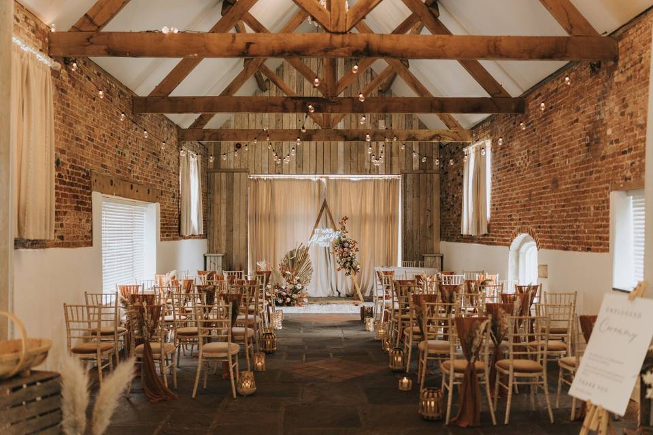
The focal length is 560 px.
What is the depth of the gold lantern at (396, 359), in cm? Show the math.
Endpoints: (396, 347), (396, 371)
True size ≈ 29.6 cm
Size in the image = 371 − 347 = 24 px
Depth = focal length × true size / size in the image = 560 × 29.6 / 24 = 690.7 cm
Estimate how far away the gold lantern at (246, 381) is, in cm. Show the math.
Endpoints: (246, 370), (246, 396)
True size ≈ 26.9 cm
Size in the image = 396 − 370 = 26 px
Depth = focal length × true size / size in the image = 560 × 26.9 / 26 = 579.4 cm
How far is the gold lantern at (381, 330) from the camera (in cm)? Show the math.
Endpoints: (381, 320), (378, 340)
True size ≈ 31.2 cm
Size in the image = √((381 − 378)² + (340 − 320)²) = 20 px
Depth = focal length × true size / size in the image = 560 × 31.2 / 20 = 873.6 cm
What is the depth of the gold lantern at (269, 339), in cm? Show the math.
Endpoints: (268, 327), (270, 353)
True size ≈ 37.0 cm
Size in the image = √((270 − 268)² + (353 − 327)²) = 26 px
Depth = focal length × true size / size in the image = 560 × 37.0 / 26 = 796.9 cm
